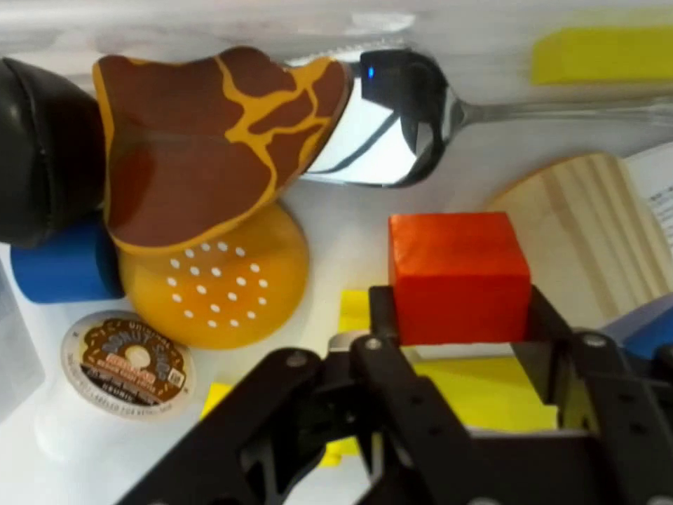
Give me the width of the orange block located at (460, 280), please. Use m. 0.041 m
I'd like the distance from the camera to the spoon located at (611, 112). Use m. 0.187 m
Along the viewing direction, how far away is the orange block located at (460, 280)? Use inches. 5.9 in
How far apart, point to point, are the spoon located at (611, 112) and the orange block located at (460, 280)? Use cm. 9.4 cm
